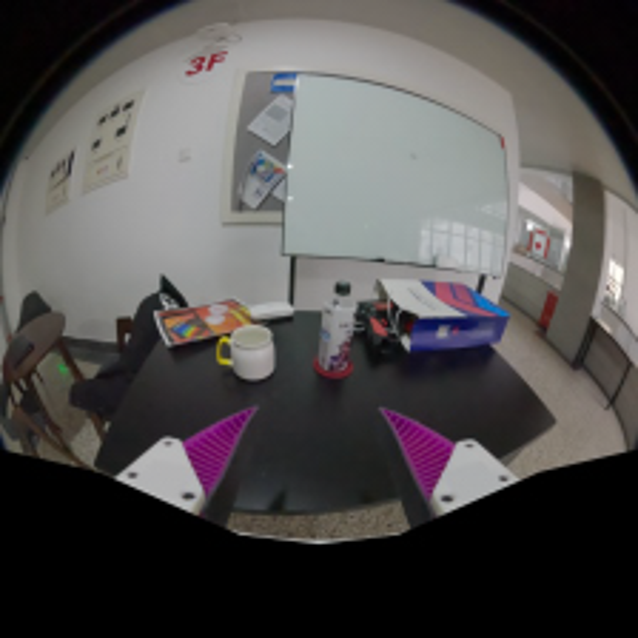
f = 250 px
The direct distance between the surface at (320, 508) and the surface at (357, 328) works out to 504 mm.
Between the surface at (286, 497) and the surface at (328, 360), the lens is nearest to the surface at (286, 497).
Straight-line distance, the surface at (328, 360) to the surface at (286, 497): 291 mm.
Straight-line distance, the surface at (499, 158) to the surface at (351, 403): 1524 mm.
The surface at (357, 328) sits 699 mm from the camera.
Between the surface at (320, 508) and the surface at (499, 158), the one lying at greater depth is the surface at (499, 158).
The surface at (351, 403) is at a depth of 451 mm.
